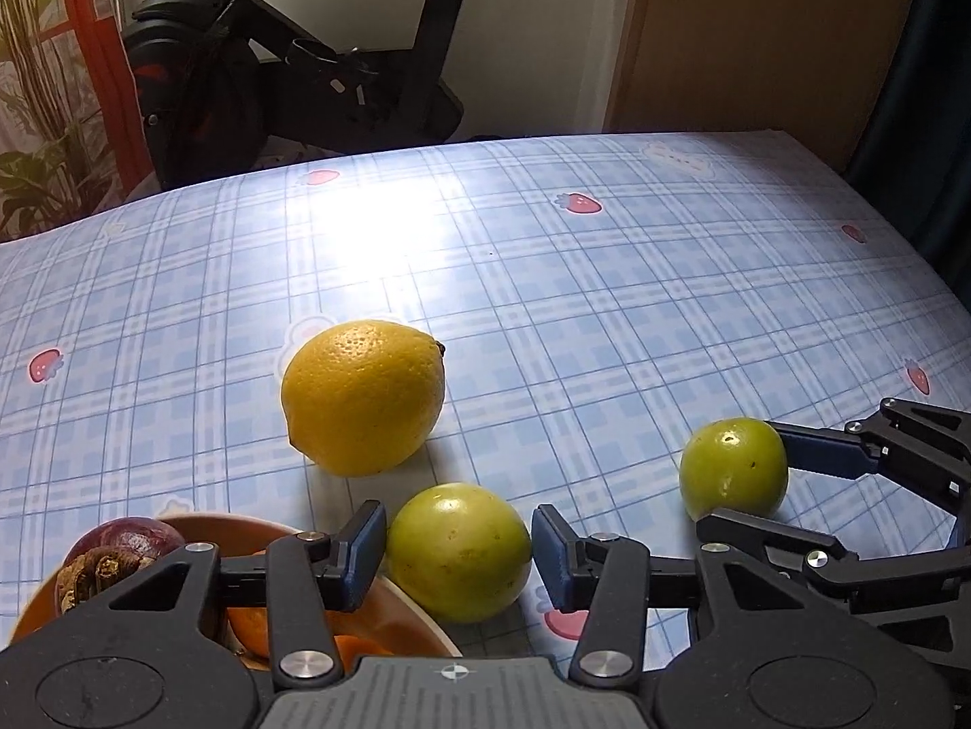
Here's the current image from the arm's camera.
Do you think the lemon located at (362, 391) or the exercise bike located at (211, 103) is closer to the camera? Going with the lemon.
the lemon located at (362, 391) how wide
I need it in inches. 2.3 in wide.
What distance is the large green fruit located at (732, 462) from the camera at (inches)? 6.4 in.
Determine the distance from the bowl located at (389, 619) to the lemon located at (362, 391). I need it in inches. My estimate is 2.9 in.
